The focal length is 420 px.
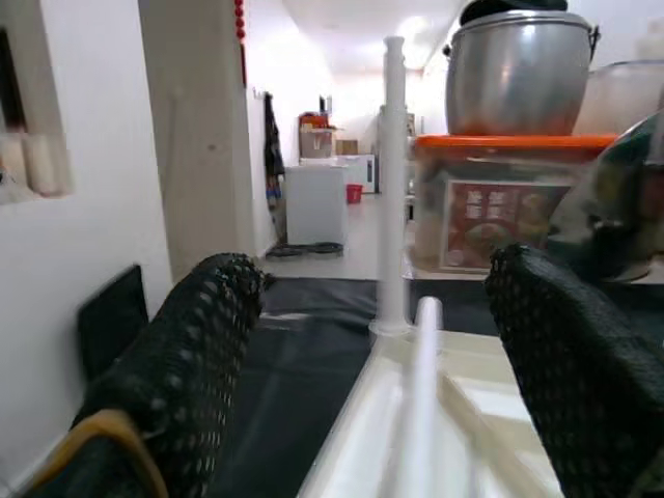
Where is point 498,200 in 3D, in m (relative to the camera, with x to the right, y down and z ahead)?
(0.298, -0.073, 0.759)

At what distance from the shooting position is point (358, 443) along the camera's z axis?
1.127 feet

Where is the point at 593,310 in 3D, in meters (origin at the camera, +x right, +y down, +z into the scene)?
(0.041, 0.011, 0.065)

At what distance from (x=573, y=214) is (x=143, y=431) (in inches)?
31.52

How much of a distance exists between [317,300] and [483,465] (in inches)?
15.30

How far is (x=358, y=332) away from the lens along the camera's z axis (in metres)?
0.557

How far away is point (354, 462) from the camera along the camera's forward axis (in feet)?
1.067

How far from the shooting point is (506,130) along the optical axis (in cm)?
75.5

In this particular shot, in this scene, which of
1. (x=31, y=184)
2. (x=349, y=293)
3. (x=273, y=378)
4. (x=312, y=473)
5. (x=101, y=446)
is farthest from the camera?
(x=31, y=184)

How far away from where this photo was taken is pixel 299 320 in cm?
59.9

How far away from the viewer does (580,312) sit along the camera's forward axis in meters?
0.066

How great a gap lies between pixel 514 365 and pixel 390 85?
1.344 feet

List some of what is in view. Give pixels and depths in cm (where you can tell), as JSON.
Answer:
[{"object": "loose leg", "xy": [420, 415]}, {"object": "metal pot", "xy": [519, 62], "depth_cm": 73.7}, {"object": "orange-lidded container", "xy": [498, 198], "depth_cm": 75.8}, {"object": "upright leg", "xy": [393, 176], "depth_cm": 45.8}]

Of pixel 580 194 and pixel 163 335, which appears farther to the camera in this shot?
pixel 580 194

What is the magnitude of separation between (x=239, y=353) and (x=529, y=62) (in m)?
0.819

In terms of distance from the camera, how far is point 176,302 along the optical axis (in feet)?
0.230

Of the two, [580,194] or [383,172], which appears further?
[580,194]

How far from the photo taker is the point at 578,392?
0.208 feet
